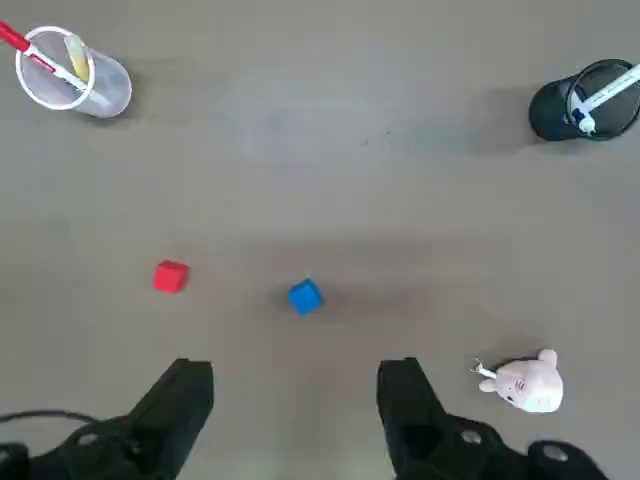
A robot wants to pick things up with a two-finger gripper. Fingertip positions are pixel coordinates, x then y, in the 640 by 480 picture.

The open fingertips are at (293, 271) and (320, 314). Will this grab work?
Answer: Yes

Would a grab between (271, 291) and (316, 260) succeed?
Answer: No

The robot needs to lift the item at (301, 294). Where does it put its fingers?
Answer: [[289, 302], [323, 283]]

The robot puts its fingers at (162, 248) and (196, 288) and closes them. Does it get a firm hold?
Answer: Yes

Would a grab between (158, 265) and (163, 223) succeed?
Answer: No

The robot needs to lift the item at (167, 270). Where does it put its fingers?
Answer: [[176, 294], [179, 254]]

